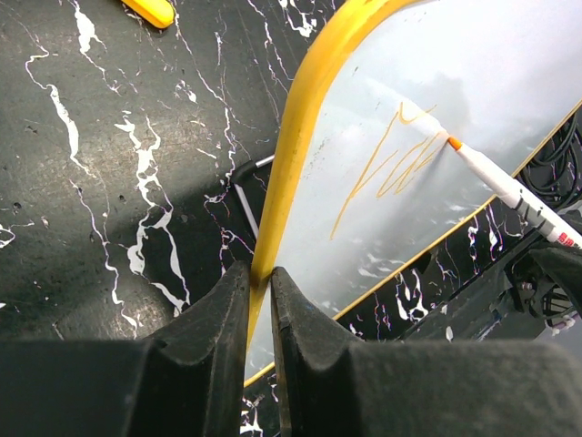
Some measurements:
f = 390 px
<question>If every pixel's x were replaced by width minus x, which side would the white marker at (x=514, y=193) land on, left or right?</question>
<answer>left</answer>
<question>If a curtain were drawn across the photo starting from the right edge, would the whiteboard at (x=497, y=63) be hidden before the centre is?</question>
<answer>yes</answer>
